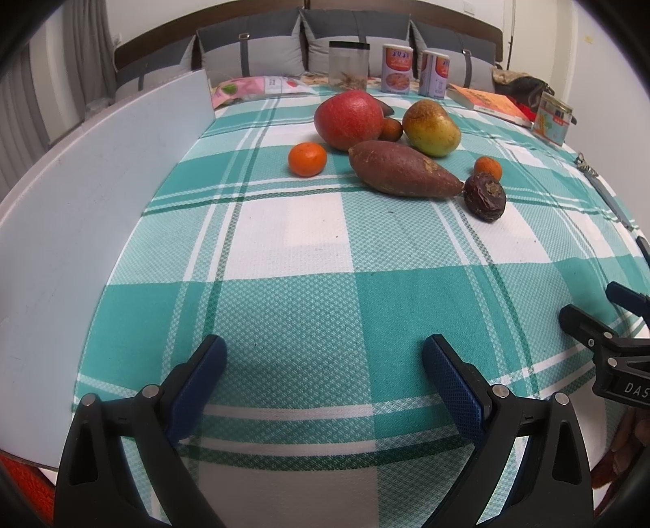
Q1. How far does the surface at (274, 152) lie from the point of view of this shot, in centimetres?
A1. Its depth is about 23.7 centimetres.

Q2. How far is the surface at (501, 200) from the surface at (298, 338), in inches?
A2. That's roughly 7.2 inches.

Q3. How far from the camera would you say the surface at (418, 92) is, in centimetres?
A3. The camera is 45.4 centimetres from the surface at (418, 92).

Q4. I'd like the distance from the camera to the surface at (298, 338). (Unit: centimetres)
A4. Roughly 11.6 centimetres.

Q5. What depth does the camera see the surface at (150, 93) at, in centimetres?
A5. Roughly 16.2 centimetres.

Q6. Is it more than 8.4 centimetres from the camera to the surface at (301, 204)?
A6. Yes.

